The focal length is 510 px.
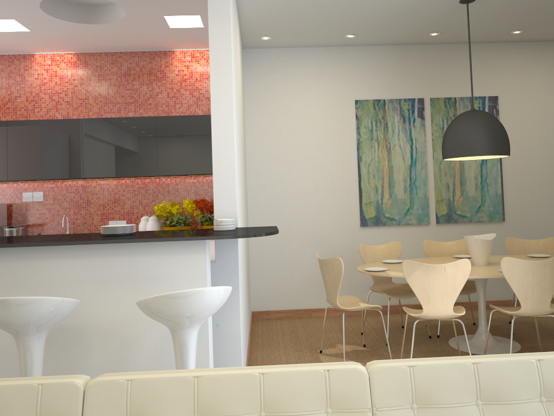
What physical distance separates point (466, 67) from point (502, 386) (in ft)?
17.4

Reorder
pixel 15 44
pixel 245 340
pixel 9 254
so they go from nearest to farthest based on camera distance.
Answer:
pixel 9 254, pixel 245 340, pixel 15 44

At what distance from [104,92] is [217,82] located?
117 inches

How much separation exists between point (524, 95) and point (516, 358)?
5.40 metres

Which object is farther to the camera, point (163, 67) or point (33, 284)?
point (163, 67)

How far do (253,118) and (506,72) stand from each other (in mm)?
3116

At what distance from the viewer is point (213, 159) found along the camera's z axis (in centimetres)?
345

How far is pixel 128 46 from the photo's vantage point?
5684mm

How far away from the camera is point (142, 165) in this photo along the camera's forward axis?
5.55 meters

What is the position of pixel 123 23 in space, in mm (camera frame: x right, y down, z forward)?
(-1540, -1840, 4958)

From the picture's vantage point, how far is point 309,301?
5984 mm

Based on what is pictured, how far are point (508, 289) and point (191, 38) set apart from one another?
4.69 metres

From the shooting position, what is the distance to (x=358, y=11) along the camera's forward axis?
4837mm

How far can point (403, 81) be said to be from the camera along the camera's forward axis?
5966mm

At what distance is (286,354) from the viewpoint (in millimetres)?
4637

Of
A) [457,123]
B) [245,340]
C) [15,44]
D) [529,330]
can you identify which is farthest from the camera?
[15,44]

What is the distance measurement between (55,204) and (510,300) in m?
5.45

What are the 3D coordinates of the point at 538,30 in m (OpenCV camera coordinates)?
(2.97, -2.01, 5.61)

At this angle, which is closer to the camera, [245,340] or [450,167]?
[245,340]

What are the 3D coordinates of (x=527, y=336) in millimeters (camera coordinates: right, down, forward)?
(2389, 1224, 4894)

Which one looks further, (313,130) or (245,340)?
(313,130)

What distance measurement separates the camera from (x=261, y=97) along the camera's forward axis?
592 cm

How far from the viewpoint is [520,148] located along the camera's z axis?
19.8ft
